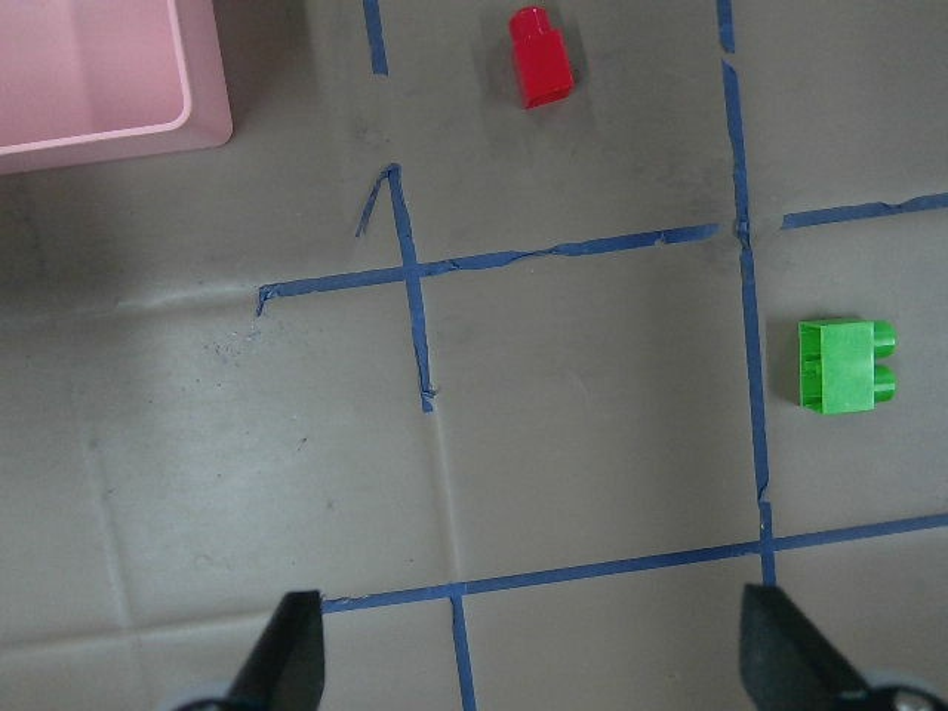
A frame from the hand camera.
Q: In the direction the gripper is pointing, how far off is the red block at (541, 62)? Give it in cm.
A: Around 30.2 cm
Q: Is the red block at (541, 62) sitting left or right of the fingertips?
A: Right
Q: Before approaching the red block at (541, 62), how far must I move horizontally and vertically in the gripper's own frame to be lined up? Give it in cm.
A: 2.8 cm to the right, 22.0 cm up
